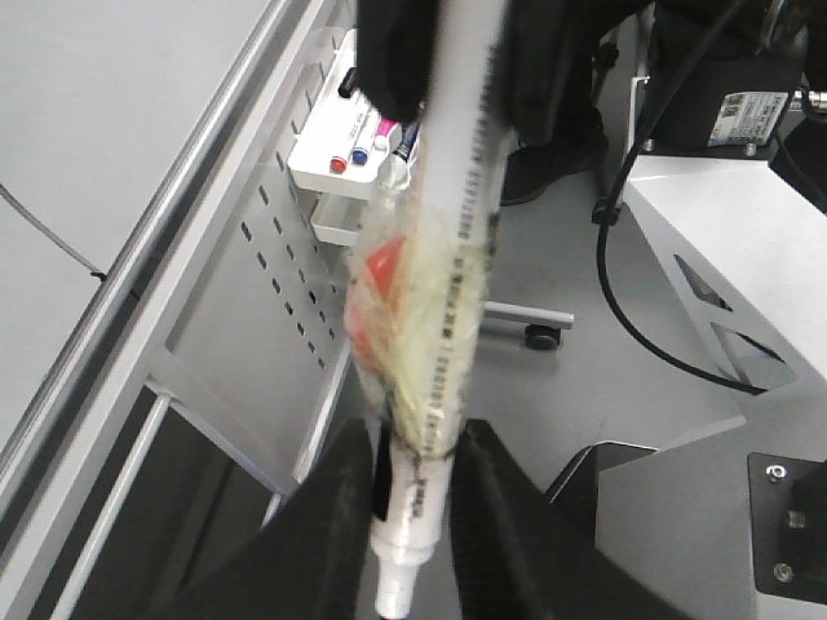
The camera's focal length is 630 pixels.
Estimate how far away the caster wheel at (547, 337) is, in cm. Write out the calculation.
Actual size ~ 6.7 cm
Opposite edges: (525, 337), (561, 337)
Size in pixels = 561 - 525 = 36 px
Distance from the camera = focal length * actual size / size in pixels = 630 * 6.7 / 36 = 117.2 cm
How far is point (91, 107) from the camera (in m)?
0.338
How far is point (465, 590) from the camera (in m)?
0.095
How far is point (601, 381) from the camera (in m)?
1.178
